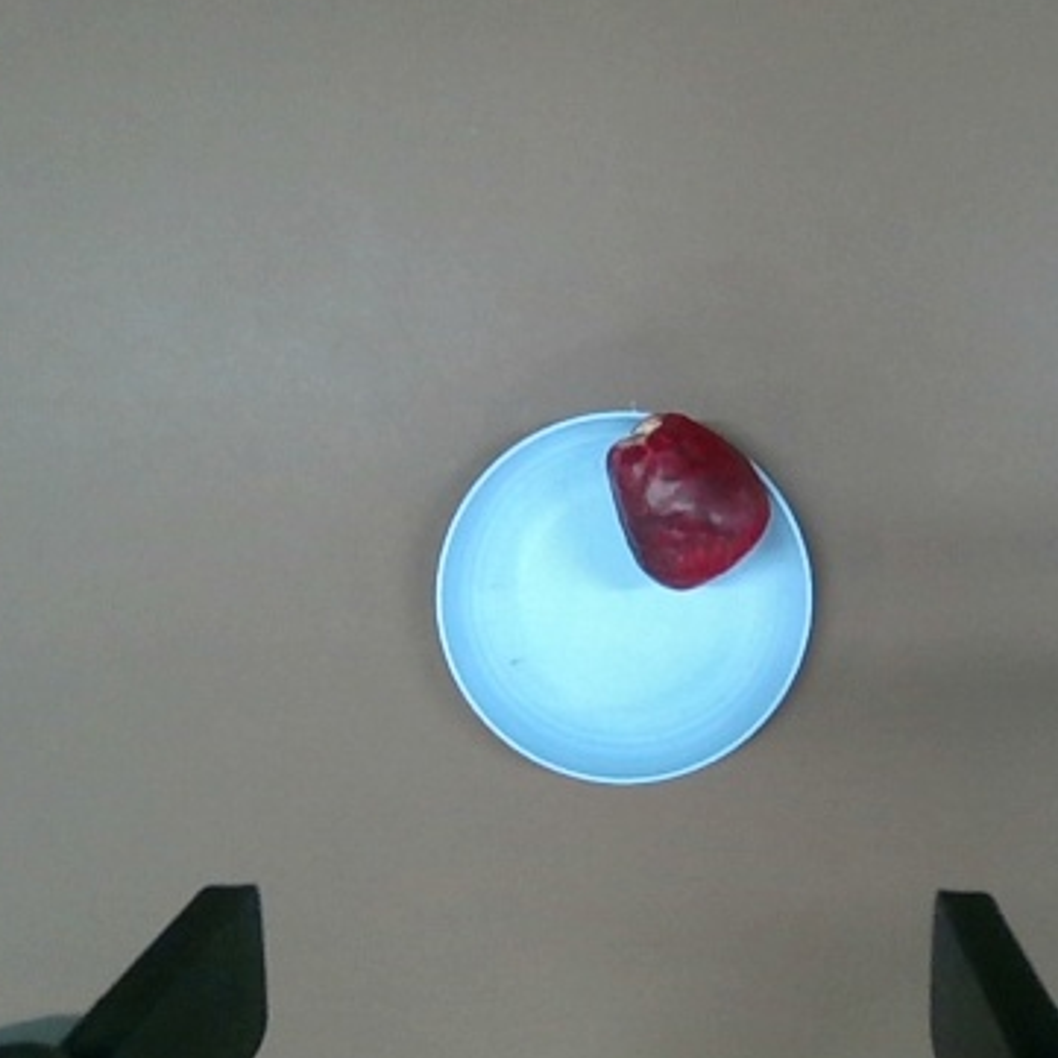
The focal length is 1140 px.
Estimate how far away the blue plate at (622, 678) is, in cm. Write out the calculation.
Physical size ≈ 20.1 cm
Edge pixels: (455, 517), (787, 691)
Size in the image = √((787 - 455)² + (691 - 517)²) = 375 px
Distance from the camera = focal length × physical size / size in the image = 1140 × 20.1 / 375 = 61.1 cm
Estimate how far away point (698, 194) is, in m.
0.609
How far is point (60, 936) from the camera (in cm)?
64.2
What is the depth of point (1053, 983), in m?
0.648
